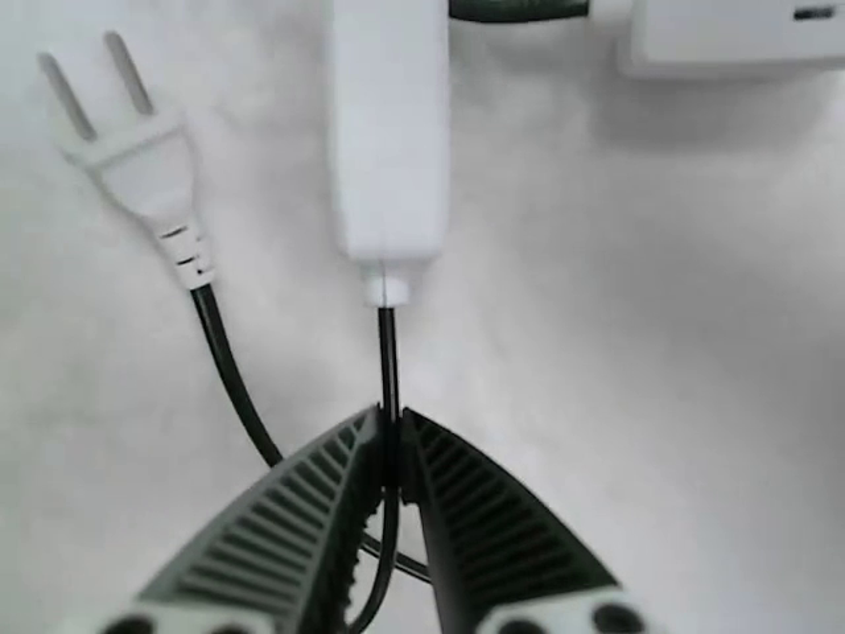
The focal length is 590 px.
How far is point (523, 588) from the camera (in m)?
0.079
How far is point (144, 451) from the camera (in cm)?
16.7
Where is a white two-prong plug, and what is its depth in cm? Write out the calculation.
Location: (139, 164)
Edge pixels: (99, 189), (184, 120)
Size in the image = √((184 − 99)² + (189 − 120)²) = 109 px
Real size ≈ 2.8 cm
Depth = focal length × real size ÷ size in the image = 590 × 2.8 ÷ 109 = 15.2 cm
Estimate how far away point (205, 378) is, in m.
0.159
